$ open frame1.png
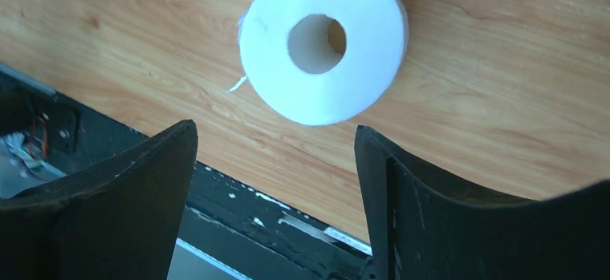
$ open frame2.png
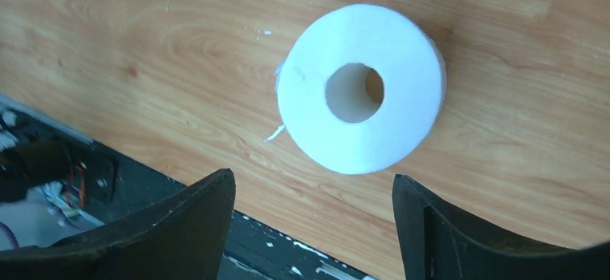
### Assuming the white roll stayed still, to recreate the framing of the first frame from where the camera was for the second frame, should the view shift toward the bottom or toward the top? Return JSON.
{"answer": "toward the bottom"}

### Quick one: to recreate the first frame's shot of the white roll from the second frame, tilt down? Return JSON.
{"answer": "yes"}

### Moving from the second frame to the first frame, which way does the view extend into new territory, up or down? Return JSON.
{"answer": "down"}

